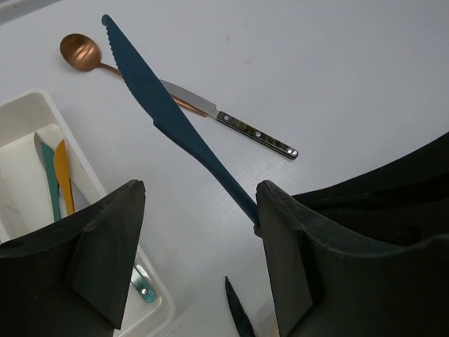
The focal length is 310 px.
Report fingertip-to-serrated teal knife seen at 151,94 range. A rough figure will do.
I'd put it at 5 centimeters.
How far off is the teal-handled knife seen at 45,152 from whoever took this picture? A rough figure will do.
Approximately 35 centimeters.
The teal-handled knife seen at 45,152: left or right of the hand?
Left, judging by the image.
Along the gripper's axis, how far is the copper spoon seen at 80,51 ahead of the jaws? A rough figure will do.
27 centimeters ahead.
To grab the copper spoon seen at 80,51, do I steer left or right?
left
